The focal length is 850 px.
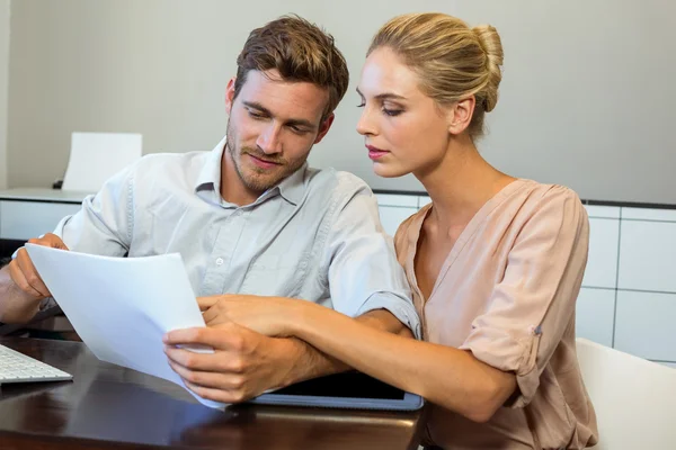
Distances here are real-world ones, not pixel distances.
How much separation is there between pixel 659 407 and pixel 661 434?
49mm

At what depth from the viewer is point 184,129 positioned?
3395mm

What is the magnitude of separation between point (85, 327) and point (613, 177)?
2.45 meters

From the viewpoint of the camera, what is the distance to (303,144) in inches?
65.1

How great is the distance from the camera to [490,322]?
49.0 inches

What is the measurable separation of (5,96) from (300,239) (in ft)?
7.35

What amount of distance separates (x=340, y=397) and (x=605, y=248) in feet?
6.48

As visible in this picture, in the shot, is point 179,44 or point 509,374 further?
point 179,44

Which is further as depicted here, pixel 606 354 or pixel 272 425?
pixel 606 354

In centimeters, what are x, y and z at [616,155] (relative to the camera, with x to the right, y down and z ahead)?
(105, -26, 319)

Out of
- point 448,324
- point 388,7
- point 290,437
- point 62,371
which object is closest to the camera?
point 290,437

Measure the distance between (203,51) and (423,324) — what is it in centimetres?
215

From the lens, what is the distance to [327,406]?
1.10 meters

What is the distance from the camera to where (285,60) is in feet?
5.30

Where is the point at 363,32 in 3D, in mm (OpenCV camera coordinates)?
(98, -747, 3270)

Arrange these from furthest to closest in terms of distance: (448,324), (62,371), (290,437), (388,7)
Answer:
1. (388,7)
2. (448,324)
3. (62,371)
4. (290,437)

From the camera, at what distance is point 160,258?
100 centimetres

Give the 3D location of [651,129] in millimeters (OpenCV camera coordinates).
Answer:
(1179, -358, 3176)

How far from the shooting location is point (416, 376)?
1.17m

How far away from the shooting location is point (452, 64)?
58.1 inches

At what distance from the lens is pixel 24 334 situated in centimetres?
148

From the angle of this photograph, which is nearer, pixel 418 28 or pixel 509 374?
pixel 509 374

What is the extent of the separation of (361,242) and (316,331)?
0.42 metres
